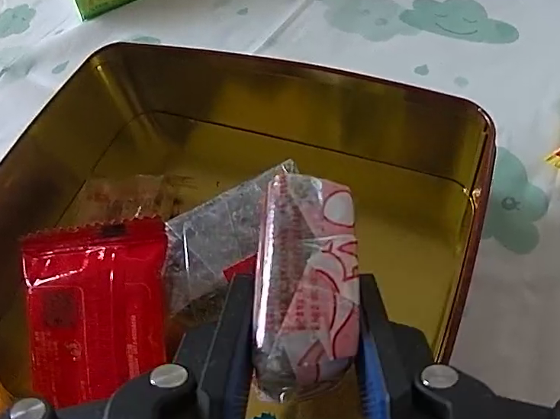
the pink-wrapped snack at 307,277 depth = 0.10m
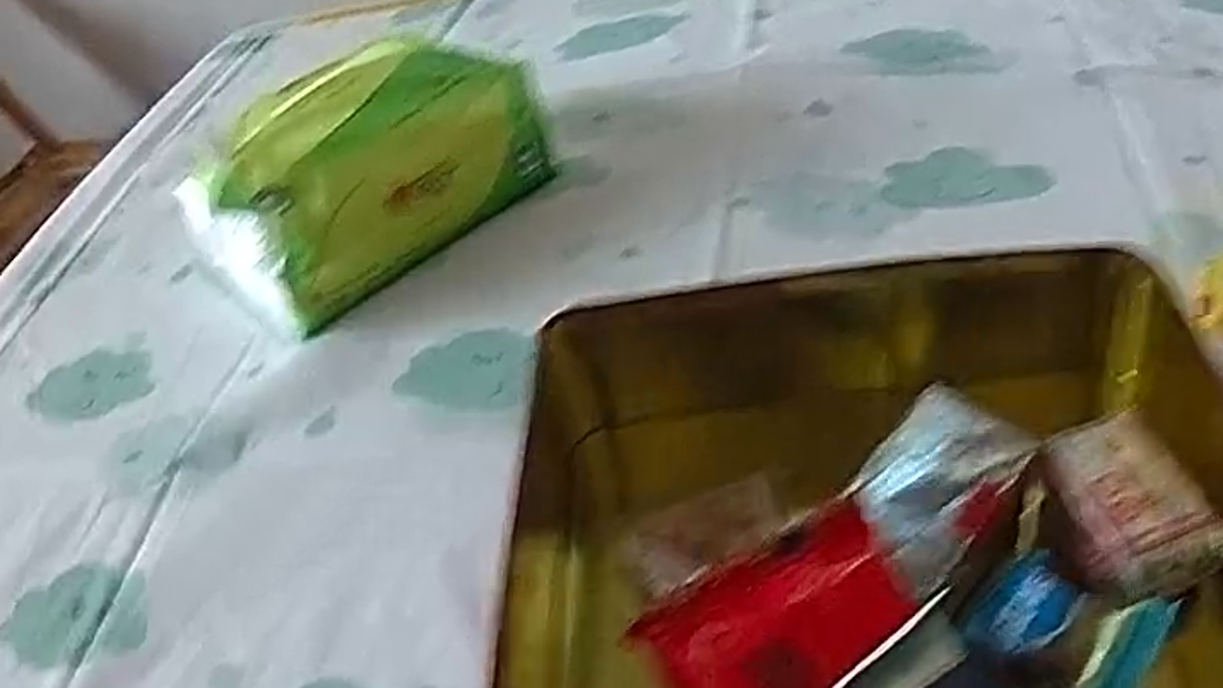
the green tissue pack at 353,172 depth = 0.38m
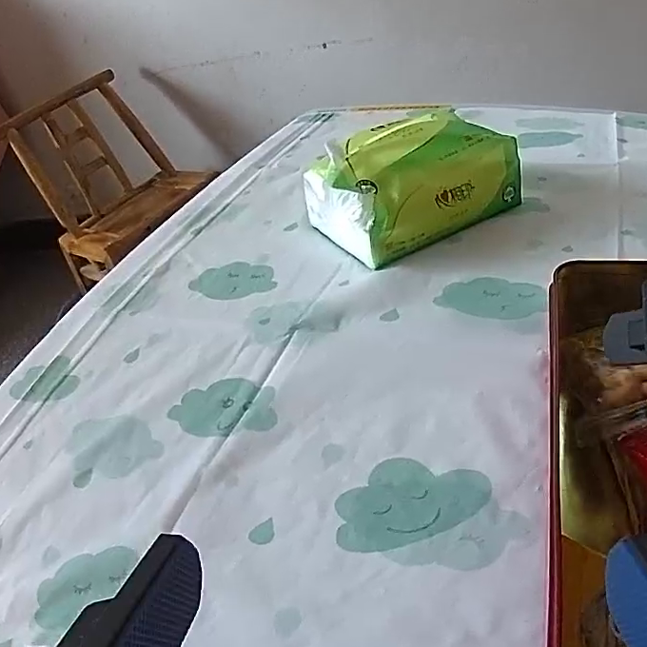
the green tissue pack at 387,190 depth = 0.36m
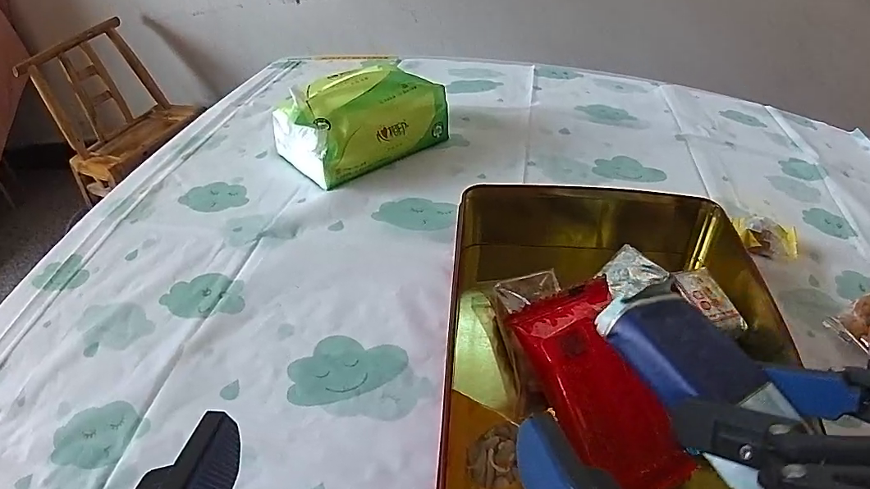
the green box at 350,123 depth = 0.39m
